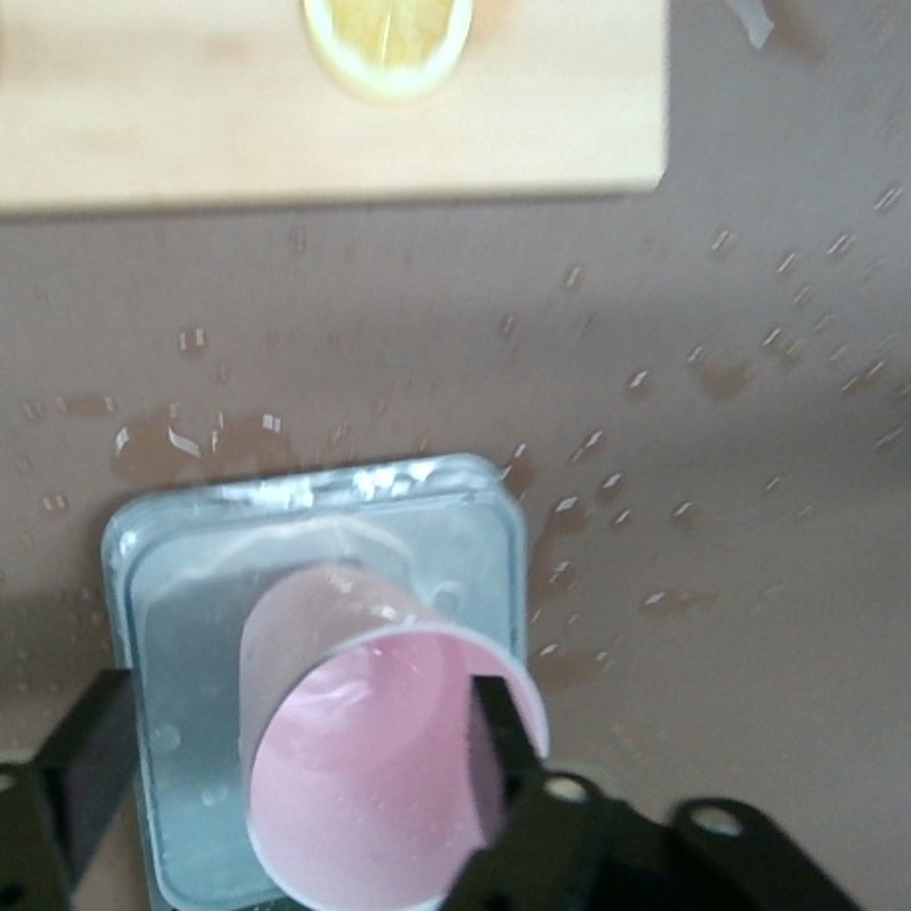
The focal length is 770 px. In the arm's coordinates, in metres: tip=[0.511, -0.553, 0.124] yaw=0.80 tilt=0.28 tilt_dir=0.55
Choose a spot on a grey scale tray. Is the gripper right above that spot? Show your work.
Grey scale tray: pixel (305, 553)
Where the gripper would land: (279, 678)
Error right in the image ≈ 0.021 m
Error up in the image ≈ 0.011 m
Image right, in the arm's axes = (cos(yaw), sin(yaw)) = (cos(0.80), sin(0.80)) = (0.697, 0.717)
Image up, in the arm's axes = (-sin(yaw), cos(yaw)) = (-0.717, 0.697)
Move = error right × image right + error up × image up = 0.021 × (0.697, 0.717) + 0.011 × (-0.717, 0.697) = (0.007, 0.023) m
Target = tip + move = (0.511, -0.553) + (0.007, 0.023) = (0.518, -0.530) m
Distance to move = √(0.007² + 0.023²) = 0.024 m
Lined up (within 0.02 m)? 0.024 ≥ 0.02, so no
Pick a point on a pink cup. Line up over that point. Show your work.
Pink cup: pixel (372, 754)
Where the gripper would land: (279, 678)
Error right in the image ≈ 0.036 m
Error up in the image ≈ -0.049 m
Image right, in the arm's axes = (cos(yaw), sin(yaw)) = (cos(0.80), sin(0.80)) = (0.697, 0.717)
Image up, in the arm's axes = (-sin(yaw), cos(yaw)) = (-0.717, 0.697)
Move = error right × image right + error up × image up = 0.036 × (0.697, 0.717) + (-0.049) × (-0.717, 0.697) = (0.060, -0.008) m
Target = tip + move = (0.511, -0.553) + (0.060, -0.008) = (0.571, -0.561) m
Distance to move = √(0.060² + (-0.008)²) = 0.061 m
Lined up to begin with (within 0.02 m)? 0.061 ≥ 0.02, so no
